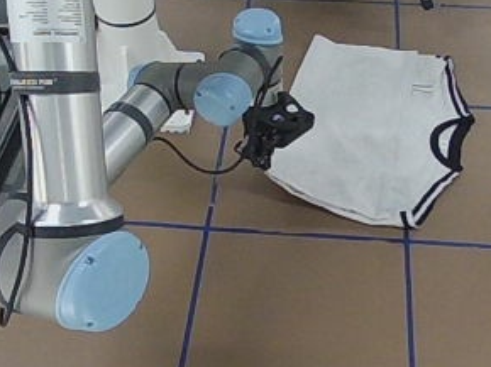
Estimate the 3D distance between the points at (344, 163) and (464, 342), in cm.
46.0
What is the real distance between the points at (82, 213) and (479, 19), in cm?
134.8
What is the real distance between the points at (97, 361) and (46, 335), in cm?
11.1
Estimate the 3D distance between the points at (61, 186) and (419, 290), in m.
0.72
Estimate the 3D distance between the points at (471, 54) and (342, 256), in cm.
71.0
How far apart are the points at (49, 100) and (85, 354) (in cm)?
58.0
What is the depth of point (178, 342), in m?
1.11
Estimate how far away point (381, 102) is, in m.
1.47
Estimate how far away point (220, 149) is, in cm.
138.1
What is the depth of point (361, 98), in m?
1.46
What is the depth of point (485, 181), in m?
1.33
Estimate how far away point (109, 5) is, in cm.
123.6
